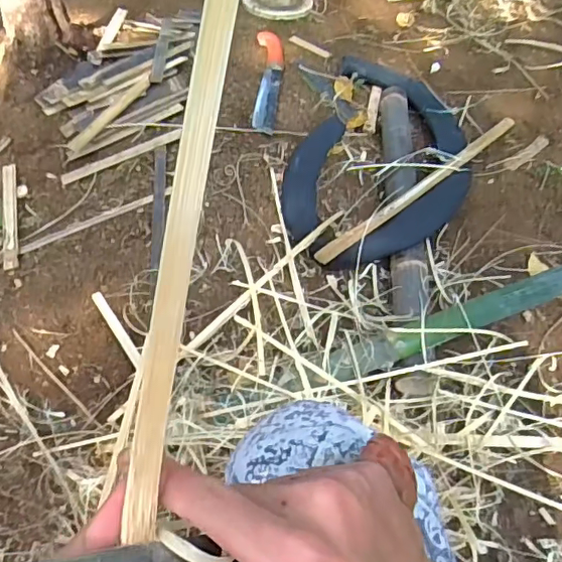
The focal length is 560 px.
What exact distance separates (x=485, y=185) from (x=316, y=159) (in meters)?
0.36

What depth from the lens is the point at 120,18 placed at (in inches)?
53.09

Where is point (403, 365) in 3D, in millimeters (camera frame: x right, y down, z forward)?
(184, 126, 846)

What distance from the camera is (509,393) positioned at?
85.8cm

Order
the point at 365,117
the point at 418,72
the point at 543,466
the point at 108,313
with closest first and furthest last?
the point at 543,466 < the point at 108,313 < the point at 365,117 < the point at 418,72

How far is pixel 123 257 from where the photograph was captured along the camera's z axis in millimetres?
1009

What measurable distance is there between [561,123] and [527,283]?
642 millimetres

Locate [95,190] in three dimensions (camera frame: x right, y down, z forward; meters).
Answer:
(-0.357, -0.173, 1.082)

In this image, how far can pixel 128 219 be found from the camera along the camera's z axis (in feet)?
3.42

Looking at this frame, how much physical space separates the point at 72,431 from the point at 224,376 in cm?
24.1

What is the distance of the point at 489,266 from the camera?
103.4 centimetres

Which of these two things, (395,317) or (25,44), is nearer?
(395,317)

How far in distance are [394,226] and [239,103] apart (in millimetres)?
477

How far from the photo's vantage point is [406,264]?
96.9 centimetres

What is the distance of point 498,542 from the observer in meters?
0.74

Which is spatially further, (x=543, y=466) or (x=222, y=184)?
(x=222, y=184)

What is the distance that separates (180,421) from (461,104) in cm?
102.0

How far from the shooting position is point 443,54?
4.889 ft

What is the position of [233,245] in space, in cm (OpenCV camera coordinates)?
(-8.6, -6.4, 101.5)

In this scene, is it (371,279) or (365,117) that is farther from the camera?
(365,117)

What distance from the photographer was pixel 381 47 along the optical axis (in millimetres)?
1532

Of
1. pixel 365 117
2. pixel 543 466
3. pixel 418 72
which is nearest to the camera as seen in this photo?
pixel 543 466

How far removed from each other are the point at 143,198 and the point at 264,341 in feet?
1.27
